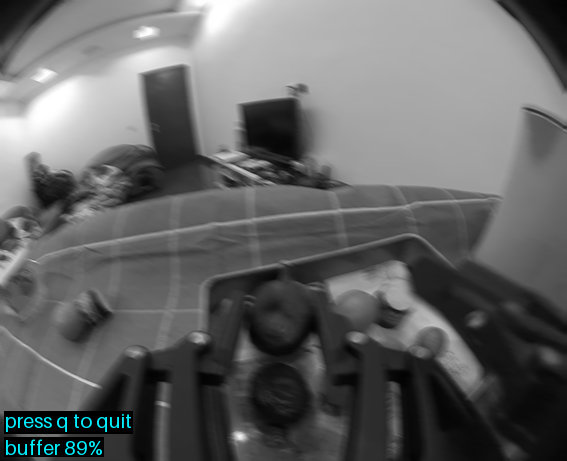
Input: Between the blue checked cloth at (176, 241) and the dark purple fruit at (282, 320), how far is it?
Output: 0.170 meters
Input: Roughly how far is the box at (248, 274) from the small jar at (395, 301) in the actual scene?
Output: 0.116 meters
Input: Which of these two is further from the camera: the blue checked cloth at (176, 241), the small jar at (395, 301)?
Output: the blue checked cloth
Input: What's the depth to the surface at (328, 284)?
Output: 0.192 meters
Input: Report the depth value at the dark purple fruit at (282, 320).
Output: 0.096 meters
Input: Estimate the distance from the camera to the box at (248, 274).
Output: 0.163 meters
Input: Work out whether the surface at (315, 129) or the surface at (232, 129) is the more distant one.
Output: the surface at (232, 129)
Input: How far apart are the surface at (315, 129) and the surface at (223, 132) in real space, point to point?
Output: 1.849 meters
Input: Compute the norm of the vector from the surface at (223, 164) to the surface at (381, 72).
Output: 1.562 meters
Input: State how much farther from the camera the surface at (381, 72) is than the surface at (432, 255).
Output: 0.579 meters
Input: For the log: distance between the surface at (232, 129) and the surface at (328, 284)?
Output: 2.711 meters
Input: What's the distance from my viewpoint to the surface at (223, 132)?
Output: 2.673 meters
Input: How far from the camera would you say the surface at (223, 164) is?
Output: 1.911 meters
